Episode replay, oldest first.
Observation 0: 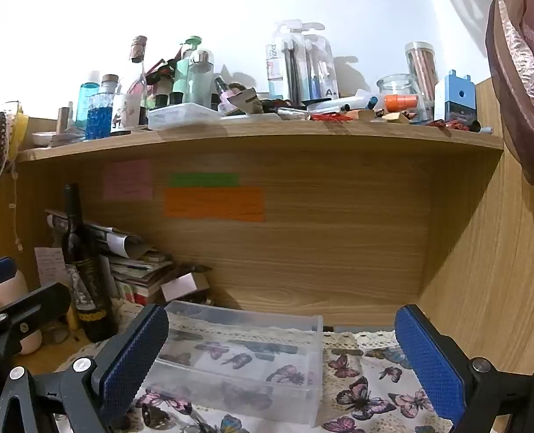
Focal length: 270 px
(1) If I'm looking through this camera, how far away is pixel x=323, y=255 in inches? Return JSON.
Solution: {"estimate_in": 19.5}
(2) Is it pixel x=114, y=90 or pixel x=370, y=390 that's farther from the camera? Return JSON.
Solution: {"estimate": "pixel x=114, y=90"}
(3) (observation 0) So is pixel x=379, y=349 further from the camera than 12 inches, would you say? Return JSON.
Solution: {"estimate": true}
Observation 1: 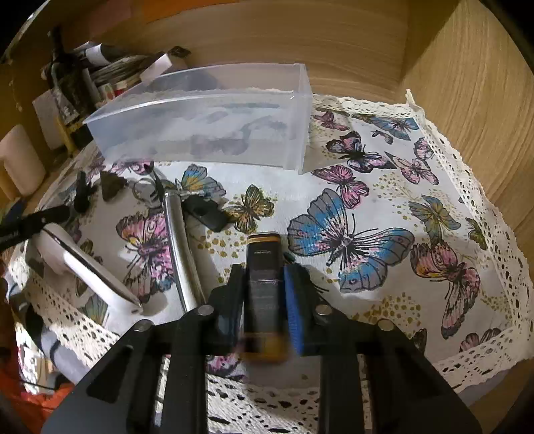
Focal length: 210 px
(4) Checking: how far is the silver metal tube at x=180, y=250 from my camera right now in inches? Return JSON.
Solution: {"estimate_in": 4.9}
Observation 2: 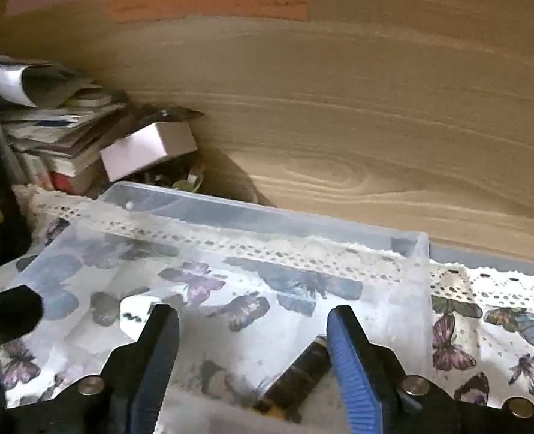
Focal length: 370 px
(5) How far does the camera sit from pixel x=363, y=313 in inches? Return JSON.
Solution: {"estimate_in": 11.2}
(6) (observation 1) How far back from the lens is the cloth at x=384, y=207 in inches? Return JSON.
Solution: {"estimate_in": 6.2}
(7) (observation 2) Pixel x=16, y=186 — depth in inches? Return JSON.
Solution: {"estimate_in": 12.7}
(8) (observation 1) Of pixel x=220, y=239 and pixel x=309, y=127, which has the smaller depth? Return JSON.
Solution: {"estimate": "pixel x=220, y=239"}
